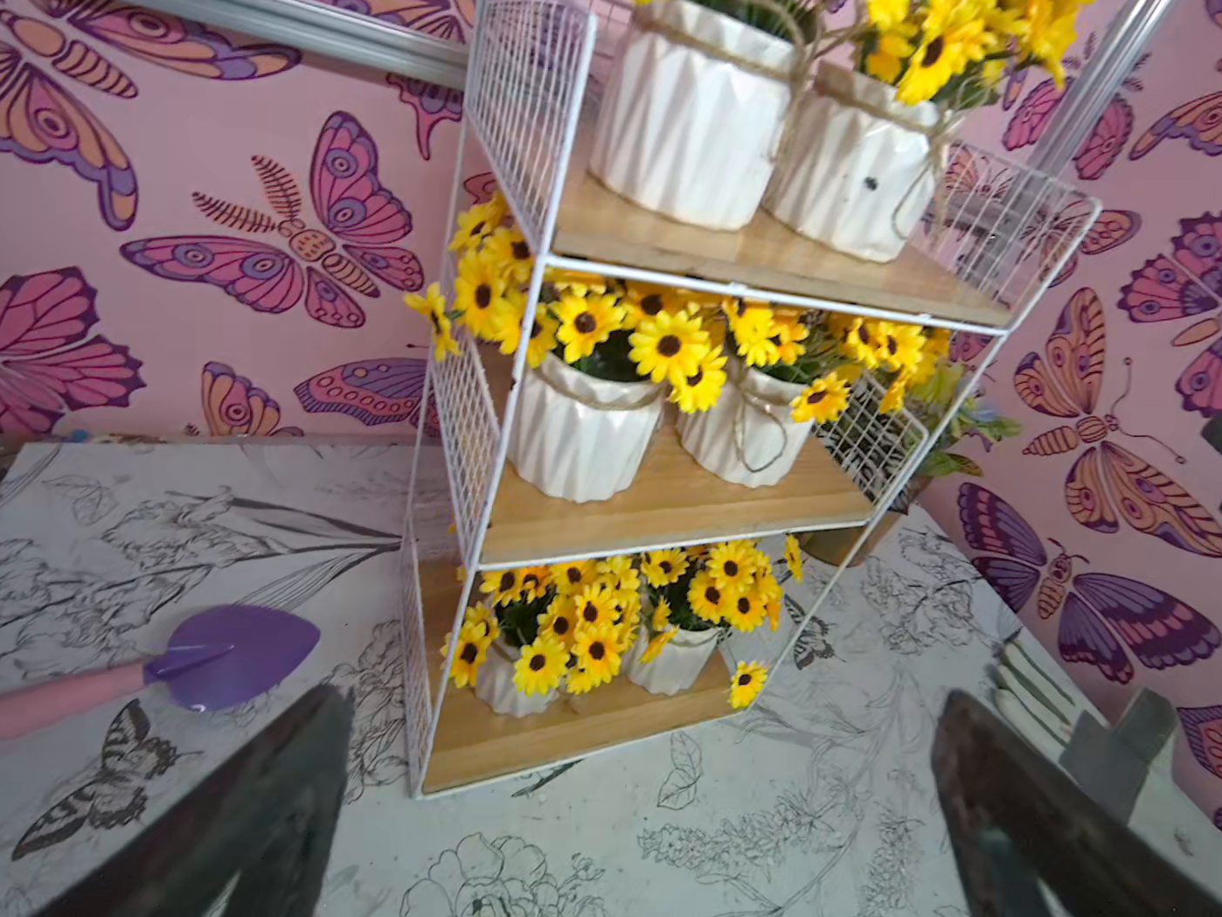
**Reading this photo right to left, which comes first, the purple trowel or the pink handle?**
the purple trowel

**Is the purple trowel's pixel x-coordinate greater than half the image width?**
no

**Compared with the spot now at the image centre, does the pink handle slip out of the picture earlier or later when the camera turns left?**
later

